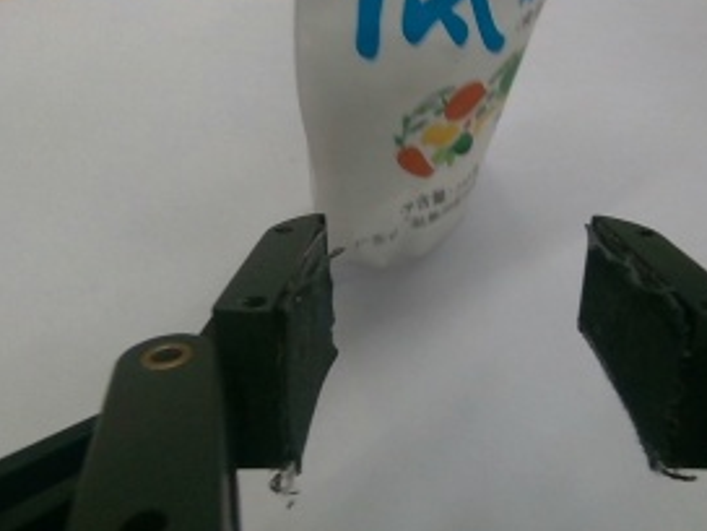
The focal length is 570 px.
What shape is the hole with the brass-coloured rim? The hole is round.
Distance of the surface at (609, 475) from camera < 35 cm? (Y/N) Y
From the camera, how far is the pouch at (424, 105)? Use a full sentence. The camera is separated from the pouch at (424, 105) by 14.6 cm.
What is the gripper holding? The gripper isn't holding anything; its jaws are open.
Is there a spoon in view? No, there is no spoon in view.
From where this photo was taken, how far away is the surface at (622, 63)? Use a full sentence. Relative to the camera, the surface at (622, 63) sits at a depth of 27.1 cm.
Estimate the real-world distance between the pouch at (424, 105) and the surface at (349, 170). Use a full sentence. Taking depth into account, the pouch at (424, 105) and the surface at (349, 170) are 3.0 cm apart.
